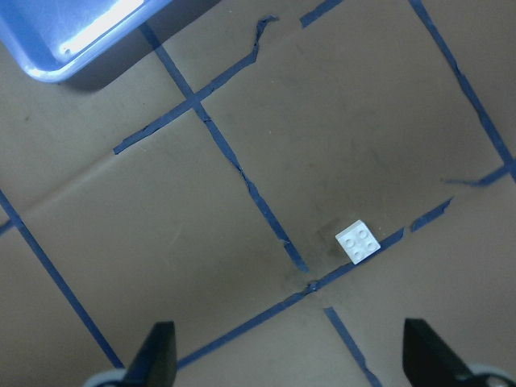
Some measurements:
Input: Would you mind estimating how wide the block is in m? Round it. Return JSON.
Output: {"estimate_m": 0.03}
